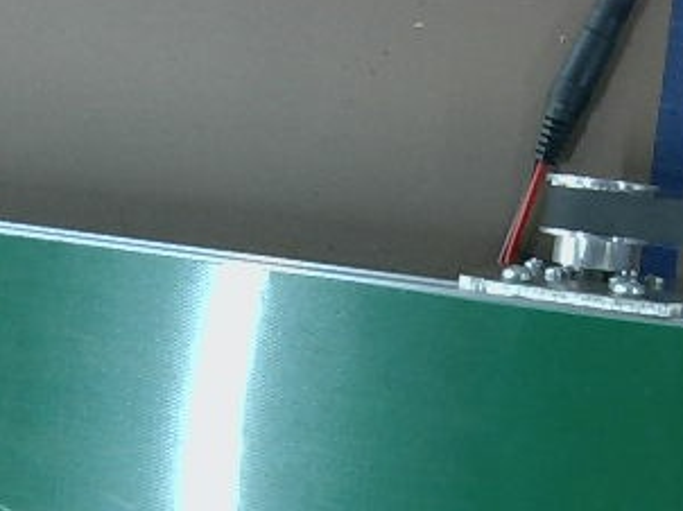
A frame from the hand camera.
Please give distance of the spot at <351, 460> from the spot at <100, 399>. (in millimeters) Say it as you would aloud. sixty-five millimetres
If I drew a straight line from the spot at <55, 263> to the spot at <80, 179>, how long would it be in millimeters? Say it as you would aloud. seventy-eight millimetres
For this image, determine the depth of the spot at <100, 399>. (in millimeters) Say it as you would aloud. two hundred sixty millimetres
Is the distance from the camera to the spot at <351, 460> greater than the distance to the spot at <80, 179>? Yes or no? no
